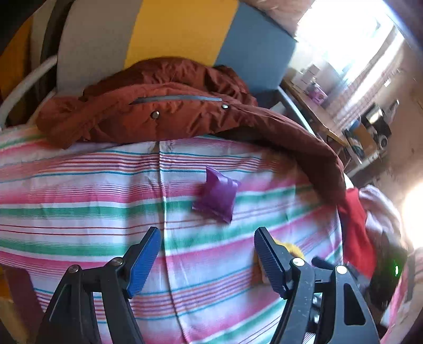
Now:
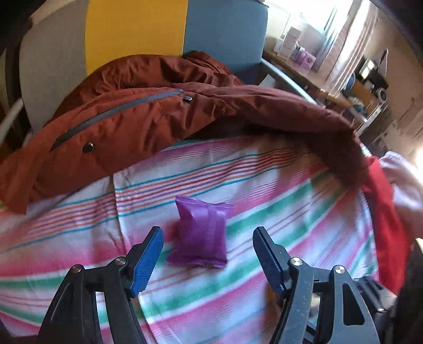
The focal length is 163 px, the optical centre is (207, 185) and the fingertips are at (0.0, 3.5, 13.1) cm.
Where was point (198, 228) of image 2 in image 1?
[220, 188]
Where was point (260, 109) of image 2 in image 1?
[270, 127]
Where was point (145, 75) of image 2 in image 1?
[192, 78]
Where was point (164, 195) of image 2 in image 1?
[195, 166]
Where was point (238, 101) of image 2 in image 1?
[257, 118]
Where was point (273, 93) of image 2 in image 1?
[281, 118]
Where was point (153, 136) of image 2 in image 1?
[198, 124]
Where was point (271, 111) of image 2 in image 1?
[277, 131]
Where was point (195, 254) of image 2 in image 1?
[213, 206]
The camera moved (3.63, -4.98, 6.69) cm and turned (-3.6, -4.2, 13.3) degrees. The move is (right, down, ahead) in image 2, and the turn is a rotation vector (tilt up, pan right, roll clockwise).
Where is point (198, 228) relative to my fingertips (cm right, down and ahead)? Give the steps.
Match in image 1: (220, 188)
Lens distortion: small
Without the rotation = (220, 188) rotated by (3.6, 4.2, -13.3) degrees = (231, 173)
Disparity in y = 173 - 228 = -55 px
Pixels from centre = 173 - 185 = -12 px
Depth = (focal length * move down - pixels from centre * move ahead) / disparity = (163 * (-4.98) - (-12) * 6.69) / (-55) = (-811.74 - (-80.28)) / (-55) = -731.46 / (-55) = 13.3 cm
Right of the camera = (x - centre x) * depth / focal length = (198 - 207) * 13.3 / 163 = -0.7 cm
Down from the camera = (y - centre y) * depth / focal length = (228 - 185) * 13.3 / 163 = 3.5 cm
From the fingertips = (right, down, depth) - fingertips = (-0.7, 3.5, 13.3) - (0.0, 3.5, 13.1) = (-0.7, 0.0, 0.2) cm
Between the fingers? yes
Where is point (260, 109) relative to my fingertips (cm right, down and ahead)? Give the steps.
Match in image 1: (270, 127)
Lens distortion: too large to triangulate
Estimated depth ≈ 18.0 cm
Right of the camera ≈ 6.5 cm
Down from the camera ≈ -9.4 cm
From the fingertips = (right, down, depth) - fingertips = (6.5, -9.4, 18.0) - (0.0, 3.5, 13.1) = (6.5, -12.9, 4.9) cm
Between the fingers? no
